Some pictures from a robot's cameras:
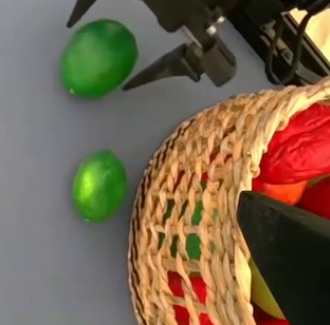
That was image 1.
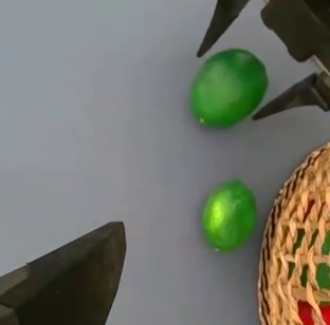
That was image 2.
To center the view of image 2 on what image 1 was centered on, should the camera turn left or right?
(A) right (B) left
A

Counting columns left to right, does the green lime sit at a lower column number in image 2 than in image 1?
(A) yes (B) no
B

